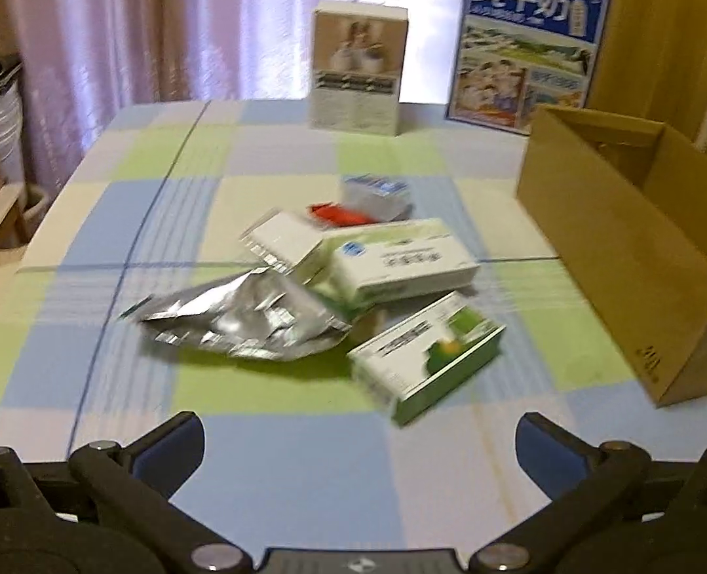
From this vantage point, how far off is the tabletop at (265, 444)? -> Roughly 304 mm.
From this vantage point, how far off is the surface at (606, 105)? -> Roughly 858 mm.
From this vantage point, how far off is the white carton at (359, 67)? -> Roughly 625 mm.
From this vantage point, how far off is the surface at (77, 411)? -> Roughly 304 mm.
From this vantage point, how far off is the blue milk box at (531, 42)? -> Roughly 643 mm.
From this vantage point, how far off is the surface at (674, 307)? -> Roughly 314 mm.
